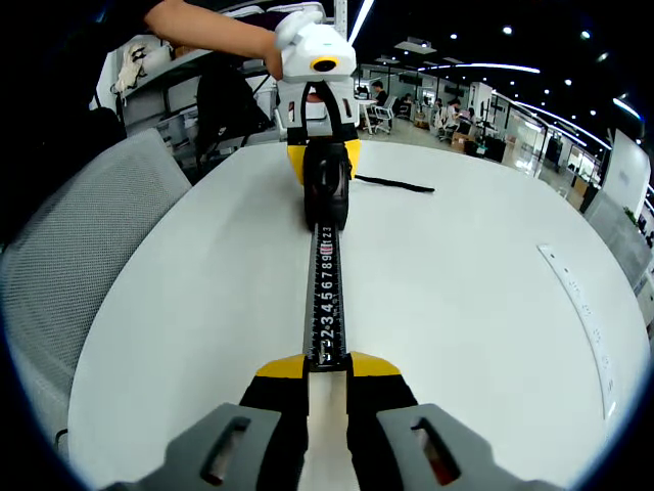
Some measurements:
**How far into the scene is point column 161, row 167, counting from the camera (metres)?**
0.280 metres

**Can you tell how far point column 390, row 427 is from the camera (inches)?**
1.9 inches

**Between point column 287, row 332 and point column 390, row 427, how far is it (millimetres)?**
107 millimetres

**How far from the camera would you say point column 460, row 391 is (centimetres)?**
10.6 centimetres

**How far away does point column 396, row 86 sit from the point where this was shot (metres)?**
4.345 metres

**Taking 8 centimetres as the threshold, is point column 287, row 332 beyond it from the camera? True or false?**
true

